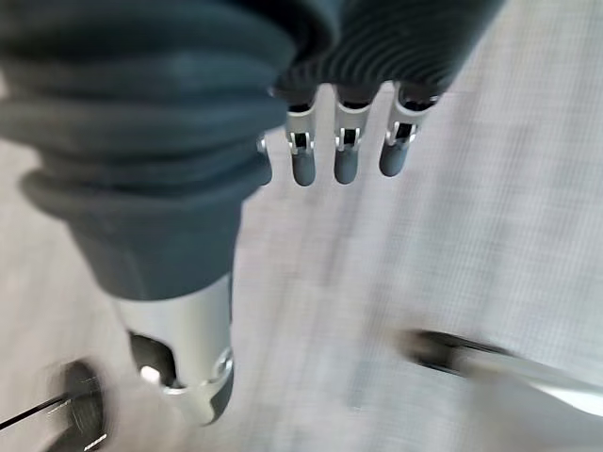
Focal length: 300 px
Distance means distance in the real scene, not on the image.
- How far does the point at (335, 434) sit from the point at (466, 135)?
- 0.654 m
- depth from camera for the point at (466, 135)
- 0.565 m
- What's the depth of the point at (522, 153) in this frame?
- 0.521 m
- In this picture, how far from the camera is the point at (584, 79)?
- 0.488 m
